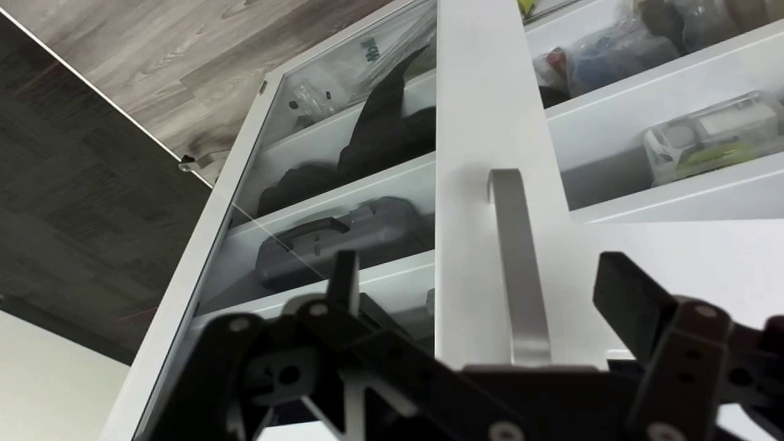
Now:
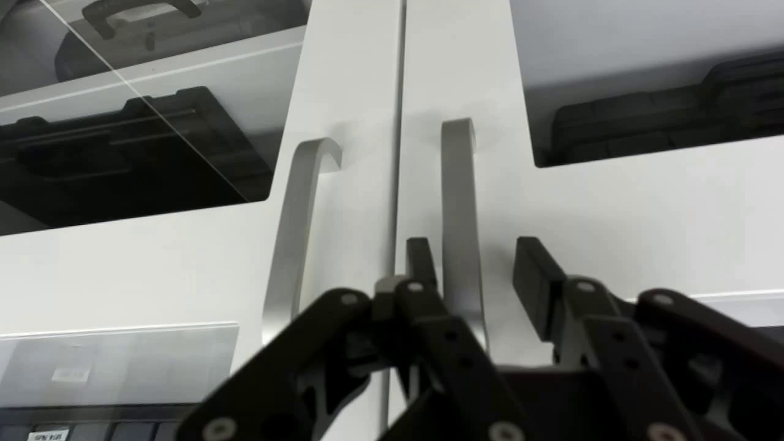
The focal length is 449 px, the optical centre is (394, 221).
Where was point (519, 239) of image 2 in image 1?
moved
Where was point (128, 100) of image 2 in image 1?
hidden
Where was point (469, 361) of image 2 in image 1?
on the gripper
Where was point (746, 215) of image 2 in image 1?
hidden
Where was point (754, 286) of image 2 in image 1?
out of view
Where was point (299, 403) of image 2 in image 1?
on the gripper
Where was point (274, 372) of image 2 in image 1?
on the gripper
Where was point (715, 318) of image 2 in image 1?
on the gripper
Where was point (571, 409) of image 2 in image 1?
on the gripper
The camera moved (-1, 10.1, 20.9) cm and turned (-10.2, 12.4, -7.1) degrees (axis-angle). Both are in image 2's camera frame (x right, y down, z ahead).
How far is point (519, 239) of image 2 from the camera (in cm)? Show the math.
Same point in image 1: it moved, so can't triangulate
Depth by eye: about 16.9 cm
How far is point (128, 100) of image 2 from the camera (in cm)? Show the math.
Same point in image 1: hidden, so can't triangulate
Depth by eye: about 43.9 cm
